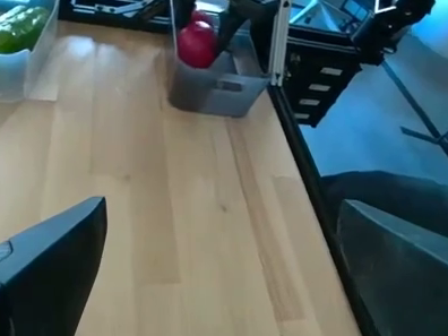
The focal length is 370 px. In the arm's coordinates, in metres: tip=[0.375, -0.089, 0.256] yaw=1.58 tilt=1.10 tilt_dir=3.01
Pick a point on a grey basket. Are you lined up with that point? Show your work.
Grey basket: pixel (214, 79)
Where the gripper would land if lowered straight down: below the image
Gap right in the image ≈ 0.084 m
Gap up in the image ≈ 0.331 m
Image right, in the arm's axes = (cos(yaw), sin(yaw)) = (cos(1.58), sin(1.58)) = (-0.009, 1.000)
Image up, in the arm's axes = (-sin(yaw), cos(yaw)) = (-1.000, -0.009)
Move = gap right × image right + gap up × image up = 0.084 × (-0.009, 1.000) + 0.331 × (-1.000, -0.009) = (-0.332, 0.081) m
New position = tip + move = (0.375, -0.089) + (-0.332, 0.081) = (0.043, -0.008) m
Distance to move = √((-0.332)² + 0.081²) = 0.342 m
Lined up (within 0.02 m)? 0.342 ≥ 0.02, so no
